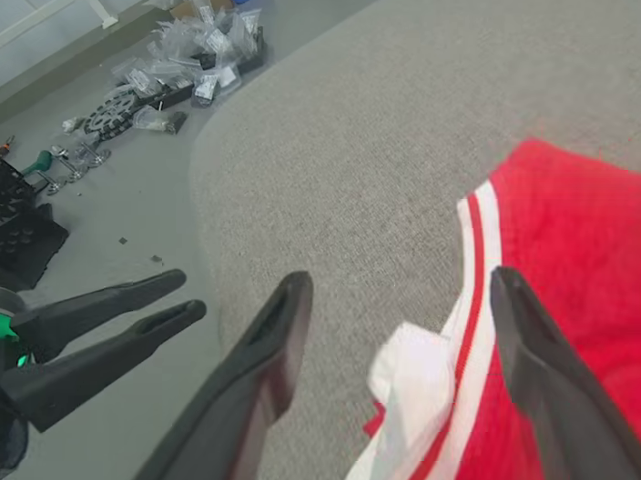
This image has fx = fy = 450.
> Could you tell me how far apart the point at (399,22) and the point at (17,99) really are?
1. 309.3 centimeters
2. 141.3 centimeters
2
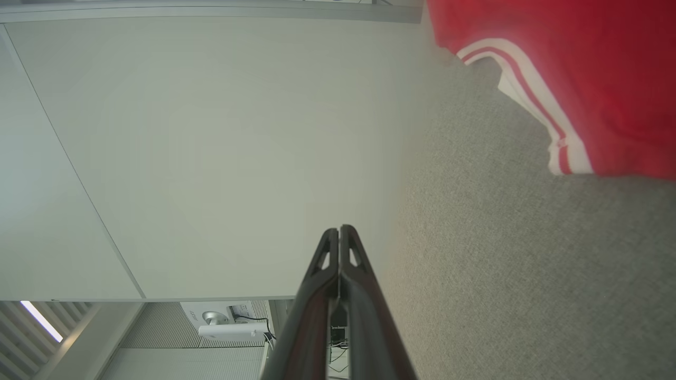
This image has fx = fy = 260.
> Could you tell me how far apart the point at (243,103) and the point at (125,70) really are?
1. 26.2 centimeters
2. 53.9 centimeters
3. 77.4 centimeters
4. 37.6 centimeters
1
